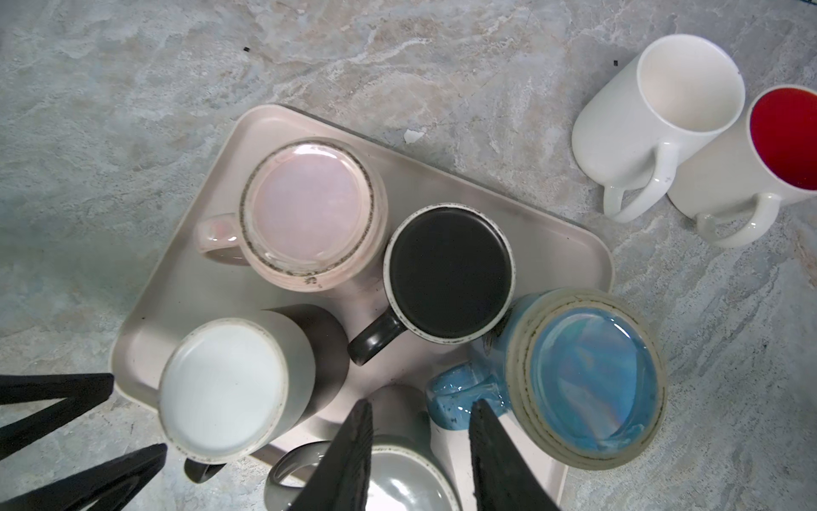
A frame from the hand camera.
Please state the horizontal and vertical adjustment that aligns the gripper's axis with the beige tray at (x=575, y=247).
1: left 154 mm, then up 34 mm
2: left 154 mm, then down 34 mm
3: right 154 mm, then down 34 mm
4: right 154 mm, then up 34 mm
3
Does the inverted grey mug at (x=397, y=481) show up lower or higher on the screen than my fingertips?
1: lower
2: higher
1
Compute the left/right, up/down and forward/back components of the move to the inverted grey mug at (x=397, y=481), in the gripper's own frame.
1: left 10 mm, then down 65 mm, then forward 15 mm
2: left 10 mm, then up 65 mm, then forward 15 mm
1
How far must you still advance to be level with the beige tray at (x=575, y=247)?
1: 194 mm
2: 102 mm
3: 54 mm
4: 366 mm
1
